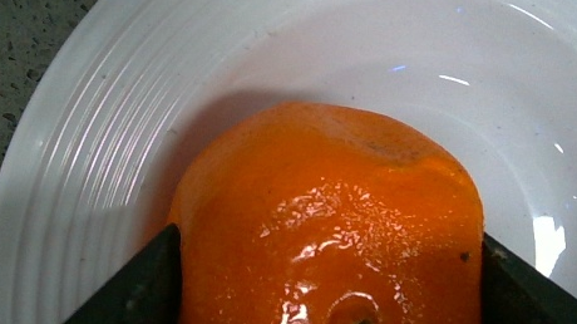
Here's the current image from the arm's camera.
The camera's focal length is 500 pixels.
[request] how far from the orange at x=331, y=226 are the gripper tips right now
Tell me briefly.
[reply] approx 0.020 m
